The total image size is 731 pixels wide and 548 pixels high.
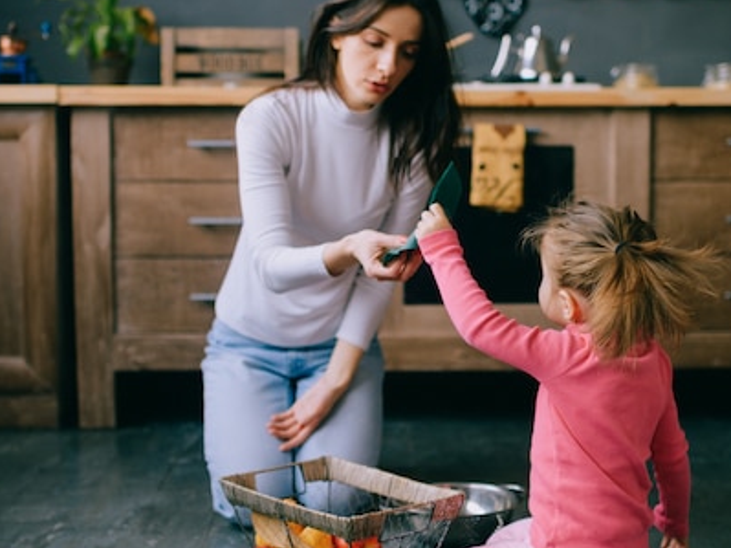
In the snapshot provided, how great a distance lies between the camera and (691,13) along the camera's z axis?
10.1 feet

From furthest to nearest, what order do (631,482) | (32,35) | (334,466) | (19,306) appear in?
(32,35), (19,306), (334,466), (631,482)

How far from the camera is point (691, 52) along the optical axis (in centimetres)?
309

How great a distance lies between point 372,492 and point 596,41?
1936 mm

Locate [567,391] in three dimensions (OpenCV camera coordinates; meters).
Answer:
(0.25, 0.15, 1.30)

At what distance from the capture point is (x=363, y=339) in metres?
1.85

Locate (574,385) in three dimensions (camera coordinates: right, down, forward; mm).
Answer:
(260, 139, 1301)

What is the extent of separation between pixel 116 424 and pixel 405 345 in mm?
738

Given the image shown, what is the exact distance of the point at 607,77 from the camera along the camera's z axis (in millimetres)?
3093

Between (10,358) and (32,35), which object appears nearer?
(10,358)

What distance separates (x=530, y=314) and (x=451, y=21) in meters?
1.00

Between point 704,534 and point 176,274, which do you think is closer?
point 704,534

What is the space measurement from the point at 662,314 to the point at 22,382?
5.60 ft

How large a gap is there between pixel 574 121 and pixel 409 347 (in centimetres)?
68

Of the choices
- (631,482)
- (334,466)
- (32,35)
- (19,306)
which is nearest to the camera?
(631,482)

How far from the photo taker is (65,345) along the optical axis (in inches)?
101

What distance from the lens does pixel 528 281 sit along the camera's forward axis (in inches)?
102

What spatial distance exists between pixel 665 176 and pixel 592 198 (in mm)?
182

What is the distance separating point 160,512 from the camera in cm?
188

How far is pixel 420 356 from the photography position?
2554 millimetres

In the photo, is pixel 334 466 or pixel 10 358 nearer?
pixel 334 466

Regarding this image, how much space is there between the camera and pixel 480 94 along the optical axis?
2.48 m

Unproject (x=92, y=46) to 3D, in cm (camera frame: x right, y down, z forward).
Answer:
(-71, -59, 273)
